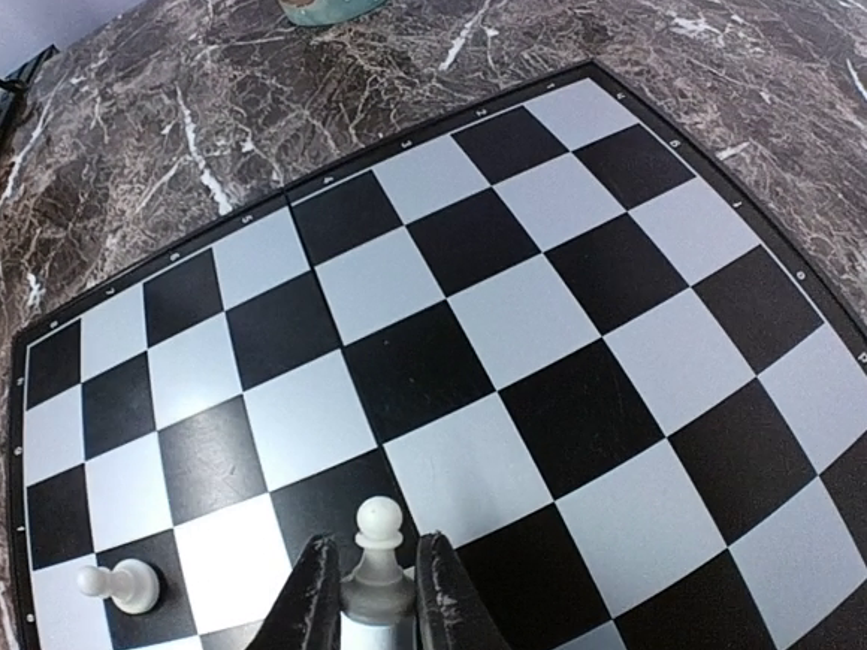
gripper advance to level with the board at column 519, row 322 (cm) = 6
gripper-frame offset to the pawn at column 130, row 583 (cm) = left 7 / down 3 / forward 1
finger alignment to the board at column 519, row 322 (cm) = right 4 / up 2
